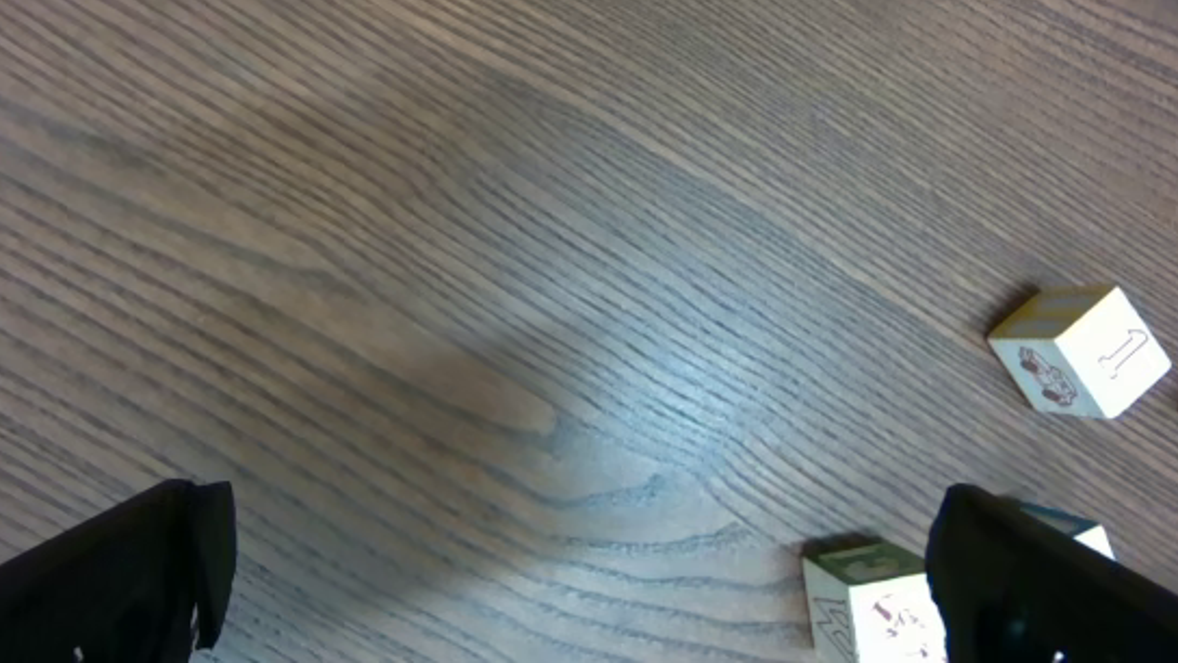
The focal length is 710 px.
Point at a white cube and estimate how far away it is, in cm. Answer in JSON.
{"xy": [1075, 345], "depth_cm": 21.3}
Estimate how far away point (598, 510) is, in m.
0.22
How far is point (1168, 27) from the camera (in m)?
0.27
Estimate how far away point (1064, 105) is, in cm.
25.8
